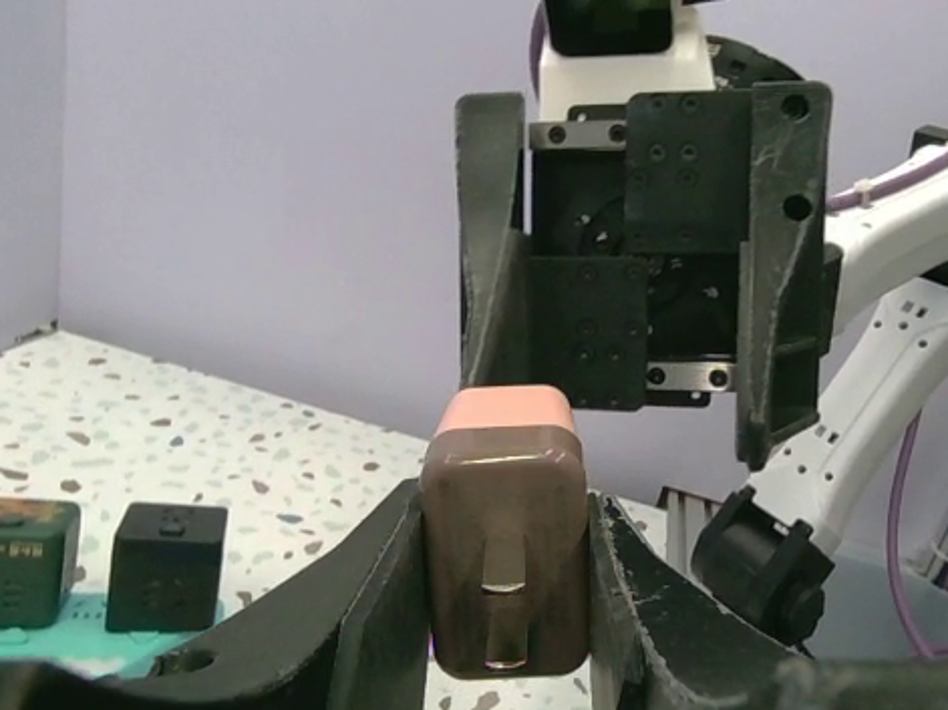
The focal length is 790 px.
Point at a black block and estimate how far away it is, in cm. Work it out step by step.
Location: (168, 552)
Endpoints: (160, 631), (172, 505)
Size in pixels = √((172 - 160)² + (631 - 505)²) = 127 px
Physical size ≈ 7.5 cm
Depth = focal length · physical size / size in pixels = 790 · 7.5 / 127 = 46.7 cm
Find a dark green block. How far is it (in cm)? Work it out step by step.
Location: (7, 548)
Endpoints: (4, 626), (14, 500)
Size in pixels = √((14 - 4)² + (626 - 500)²) = 126 px
Physical size ≈ 7.1 cm
Depth = focal length · physical size / size in pixels = 790 · 7.1 / 126 = 44.5 cm
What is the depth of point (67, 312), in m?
0.92
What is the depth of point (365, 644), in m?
0.08
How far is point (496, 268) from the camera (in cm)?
21.5
